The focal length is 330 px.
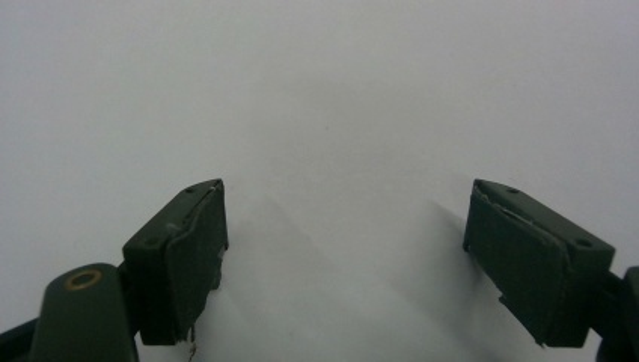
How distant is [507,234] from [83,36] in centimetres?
18.7

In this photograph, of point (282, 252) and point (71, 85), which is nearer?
point (282, 252)

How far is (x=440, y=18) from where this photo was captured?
0.159 meters

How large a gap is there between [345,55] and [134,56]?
94mm

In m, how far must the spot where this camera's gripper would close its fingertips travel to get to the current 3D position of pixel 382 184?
0.015

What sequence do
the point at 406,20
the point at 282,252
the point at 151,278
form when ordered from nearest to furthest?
1. the point at 151,278
2. the point at 282,252
3. the point at 406,20

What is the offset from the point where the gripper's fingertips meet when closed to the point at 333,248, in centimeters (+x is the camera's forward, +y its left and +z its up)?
(-0.9, 0.4, -1.3)

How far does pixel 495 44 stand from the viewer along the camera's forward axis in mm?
150

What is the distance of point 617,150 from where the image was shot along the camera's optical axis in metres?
0.123

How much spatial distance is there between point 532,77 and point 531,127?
2.9cm

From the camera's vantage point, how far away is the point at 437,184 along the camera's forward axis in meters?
0.115

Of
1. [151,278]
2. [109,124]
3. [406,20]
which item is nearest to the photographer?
[151,278]

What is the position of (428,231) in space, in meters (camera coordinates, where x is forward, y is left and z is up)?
(0.107, -0.036, -0.016)

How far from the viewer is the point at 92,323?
50 millimetres

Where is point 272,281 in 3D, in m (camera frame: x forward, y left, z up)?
(0.098, 0.014, -0.030)

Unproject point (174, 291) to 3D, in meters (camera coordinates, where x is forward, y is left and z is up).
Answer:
(0.063, 0.028, -0.021)

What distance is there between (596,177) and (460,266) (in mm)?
65

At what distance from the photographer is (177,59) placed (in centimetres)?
14.3

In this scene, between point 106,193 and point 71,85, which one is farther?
point 71,85

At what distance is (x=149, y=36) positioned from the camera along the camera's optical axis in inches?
5.94

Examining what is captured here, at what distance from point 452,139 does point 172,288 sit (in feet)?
0.350

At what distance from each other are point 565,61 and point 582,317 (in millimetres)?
132

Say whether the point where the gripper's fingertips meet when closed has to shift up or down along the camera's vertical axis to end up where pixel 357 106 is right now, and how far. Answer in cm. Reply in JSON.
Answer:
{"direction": "up", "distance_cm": 3.8}

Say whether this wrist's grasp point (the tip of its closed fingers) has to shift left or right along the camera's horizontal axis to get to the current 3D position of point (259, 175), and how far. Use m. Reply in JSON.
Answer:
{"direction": "left", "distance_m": 0.029}

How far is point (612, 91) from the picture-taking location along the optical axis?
13.8 cm

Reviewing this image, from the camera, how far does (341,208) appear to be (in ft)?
0.360

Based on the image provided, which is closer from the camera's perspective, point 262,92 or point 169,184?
point 169,184
